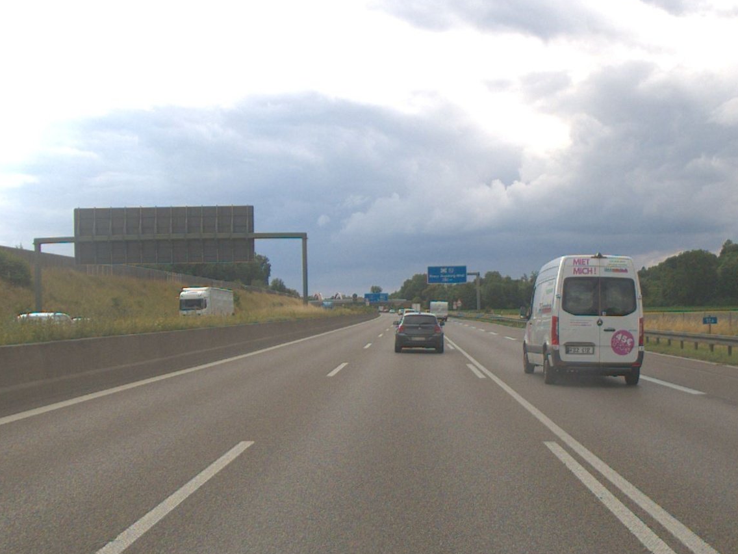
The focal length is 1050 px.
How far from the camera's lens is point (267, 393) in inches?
744

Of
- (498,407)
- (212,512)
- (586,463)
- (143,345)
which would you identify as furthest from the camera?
(143,345)

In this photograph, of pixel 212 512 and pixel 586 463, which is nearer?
pixel 212 512

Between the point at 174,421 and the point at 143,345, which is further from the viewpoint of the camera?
the point at 143,345

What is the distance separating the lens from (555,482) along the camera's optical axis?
30.3 ft

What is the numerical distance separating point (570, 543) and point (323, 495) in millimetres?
2497

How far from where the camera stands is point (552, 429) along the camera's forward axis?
529 inches

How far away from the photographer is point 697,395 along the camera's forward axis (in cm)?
1867

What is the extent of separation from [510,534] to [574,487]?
6.74ft

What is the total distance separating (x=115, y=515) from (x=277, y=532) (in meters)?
1.45

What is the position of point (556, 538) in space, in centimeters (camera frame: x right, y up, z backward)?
(126, -169, -699)

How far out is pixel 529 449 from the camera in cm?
1147

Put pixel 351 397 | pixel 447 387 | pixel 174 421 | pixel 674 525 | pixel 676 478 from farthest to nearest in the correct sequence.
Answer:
pixel 447 387 → pixel 351 397 → pixel 174 421 → pixel 676 478 → pixel 674 525

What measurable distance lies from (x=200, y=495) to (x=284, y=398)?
30.9 feet

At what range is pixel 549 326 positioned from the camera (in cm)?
2246

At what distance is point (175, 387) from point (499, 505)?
13.1 m

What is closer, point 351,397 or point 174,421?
point 174,421

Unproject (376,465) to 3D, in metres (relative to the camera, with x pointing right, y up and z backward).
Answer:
(0.08, -1.77, -10.28)

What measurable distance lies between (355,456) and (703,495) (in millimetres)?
3814

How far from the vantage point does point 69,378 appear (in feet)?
63.0

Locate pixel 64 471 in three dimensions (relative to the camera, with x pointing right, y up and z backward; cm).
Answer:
(-288, -176, -1012)

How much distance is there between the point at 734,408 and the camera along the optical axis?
16309 millimetres

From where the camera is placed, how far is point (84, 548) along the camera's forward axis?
22.6 feet
